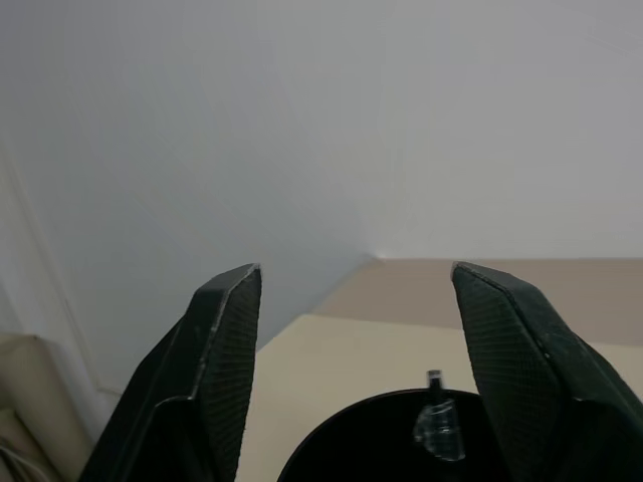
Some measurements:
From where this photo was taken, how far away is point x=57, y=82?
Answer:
Estimated at 840 mm.
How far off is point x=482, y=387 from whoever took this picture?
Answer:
I'd estimate 85 mm.
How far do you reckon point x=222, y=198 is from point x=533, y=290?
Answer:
Approximately 724 mm.
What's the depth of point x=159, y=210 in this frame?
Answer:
Maybe 827 mm.
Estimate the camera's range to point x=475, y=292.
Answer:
88 mm.
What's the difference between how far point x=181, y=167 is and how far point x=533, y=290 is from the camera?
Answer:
Point x=181, y=167 is farther by 696 mm.
